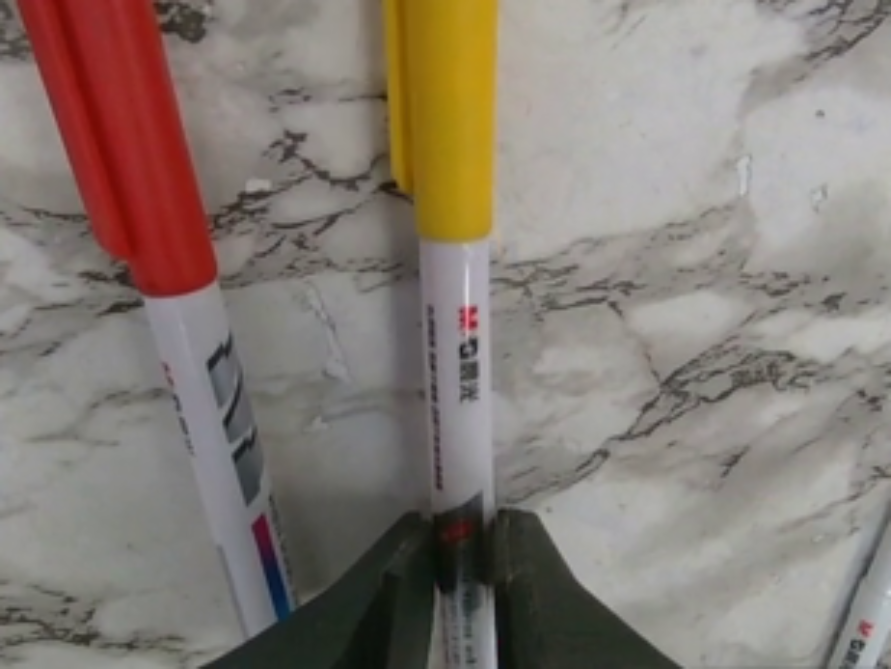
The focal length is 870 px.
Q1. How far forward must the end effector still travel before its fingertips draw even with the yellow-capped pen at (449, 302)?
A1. roughly 1.1 cm

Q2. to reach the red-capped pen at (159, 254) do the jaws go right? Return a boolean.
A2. false

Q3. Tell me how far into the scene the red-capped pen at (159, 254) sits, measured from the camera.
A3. roughly 10.7 cm

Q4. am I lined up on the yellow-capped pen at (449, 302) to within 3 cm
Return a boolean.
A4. false

